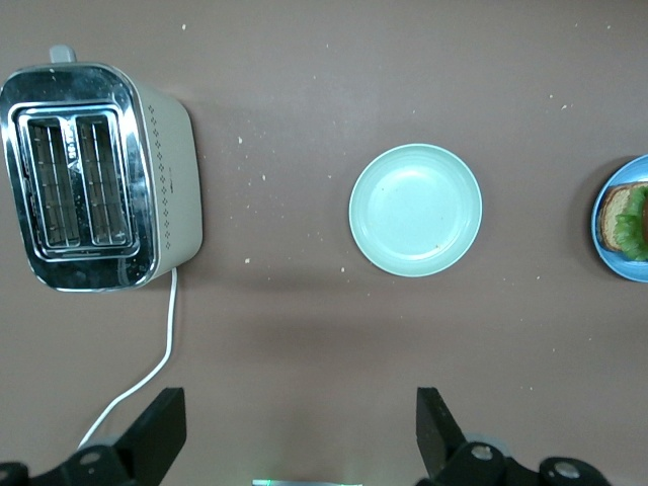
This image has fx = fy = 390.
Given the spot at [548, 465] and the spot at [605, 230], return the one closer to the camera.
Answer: spot at [548, 465]
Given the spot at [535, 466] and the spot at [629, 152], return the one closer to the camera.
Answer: spot at [629, 152]
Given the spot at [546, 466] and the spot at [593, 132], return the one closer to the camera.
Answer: spot at [546, 466]
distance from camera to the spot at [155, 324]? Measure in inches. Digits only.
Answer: 25.1
